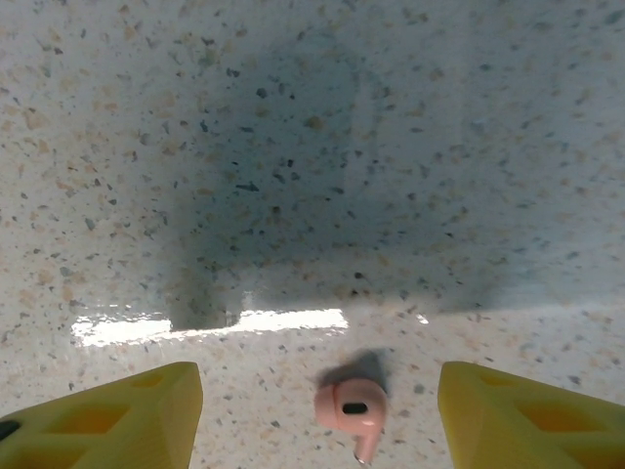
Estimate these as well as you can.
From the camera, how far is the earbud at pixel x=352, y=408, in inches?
4.1 in

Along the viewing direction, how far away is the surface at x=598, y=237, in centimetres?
10.4 cm

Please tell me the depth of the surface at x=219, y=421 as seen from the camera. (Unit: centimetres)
11.8 cm

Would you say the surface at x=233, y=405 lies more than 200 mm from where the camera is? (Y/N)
N

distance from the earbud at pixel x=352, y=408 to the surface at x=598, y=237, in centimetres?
8.2 cm

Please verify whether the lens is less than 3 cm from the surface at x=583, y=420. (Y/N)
N

